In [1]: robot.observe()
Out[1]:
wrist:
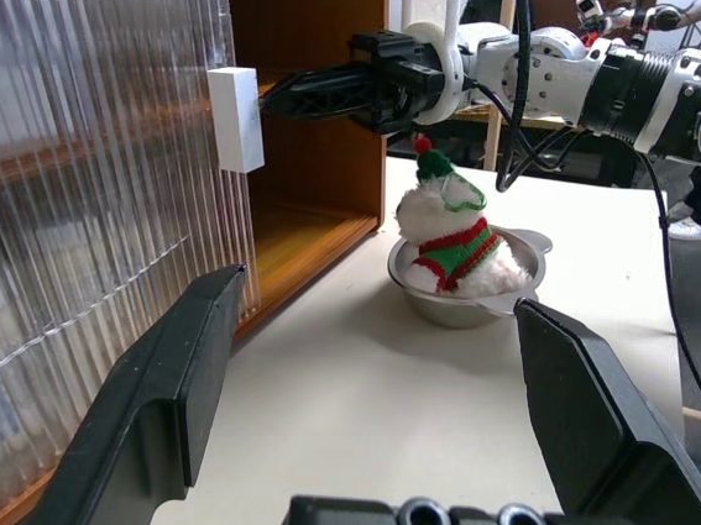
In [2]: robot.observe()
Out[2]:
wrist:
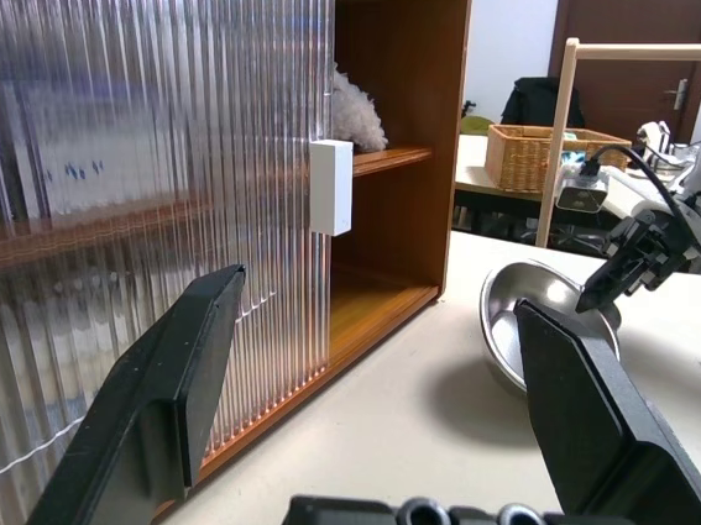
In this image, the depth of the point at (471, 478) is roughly 30 centimeters.
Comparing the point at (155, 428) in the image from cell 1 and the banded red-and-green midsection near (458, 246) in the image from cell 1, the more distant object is the banded red-and-green midsection near (458, 246) in the image from cell 1.
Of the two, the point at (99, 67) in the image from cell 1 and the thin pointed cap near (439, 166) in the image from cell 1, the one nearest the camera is the point at (99, 67) in the image from cell 1.
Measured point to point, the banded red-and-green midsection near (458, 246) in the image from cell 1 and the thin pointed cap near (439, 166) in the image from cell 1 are 6 centimeters apart.
